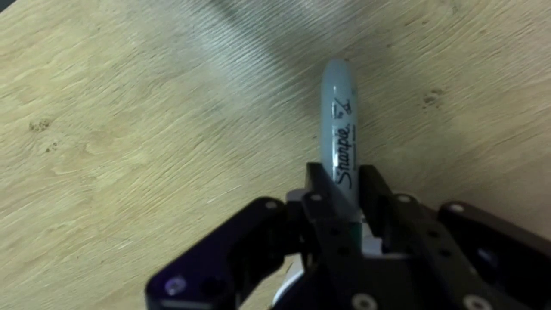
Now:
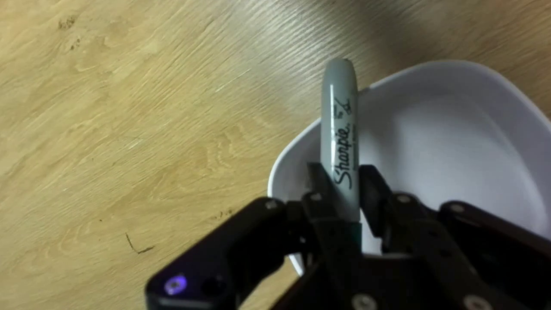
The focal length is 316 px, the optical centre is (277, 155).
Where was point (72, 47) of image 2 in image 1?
[47, 150]
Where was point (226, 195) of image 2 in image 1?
hidden
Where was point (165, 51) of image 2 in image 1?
[154, 162]
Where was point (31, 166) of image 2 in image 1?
[3, 263]
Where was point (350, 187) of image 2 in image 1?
moved
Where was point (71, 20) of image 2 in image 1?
[45, 124]
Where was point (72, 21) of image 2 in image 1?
[47, 124]
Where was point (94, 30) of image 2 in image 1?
[74, 136]
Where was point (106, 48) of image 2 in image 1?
[88, 154]
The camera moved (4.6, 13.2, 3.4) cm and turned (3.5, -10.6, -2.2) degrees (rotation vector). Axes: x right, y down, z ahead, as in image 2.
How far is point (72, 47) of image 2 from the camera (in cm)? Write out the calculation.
Match in image 1: (47, 150)
Lens distortion: small
Without the rotation = (47, 150) rotated by (-3.5, 10.6, 2.2) degrees = (127, 162)
Parallax in y = 162 - 47 = 115 px
Pixels from centre = 162 - 155 = 7 px
Depth = (focal length * move down - pixels from centre * move ahead) / parallax = (316 * 13.2 - 7 * 3.4) / 115 = (4171.2 - 23.8) / 115 = 4147.4 / 115 = 36.1 cm
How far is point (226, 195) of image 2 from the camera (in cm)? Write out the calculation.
Match in image 1: hidden, so can't triangulate
Depth by eye ~ 31.6 cm
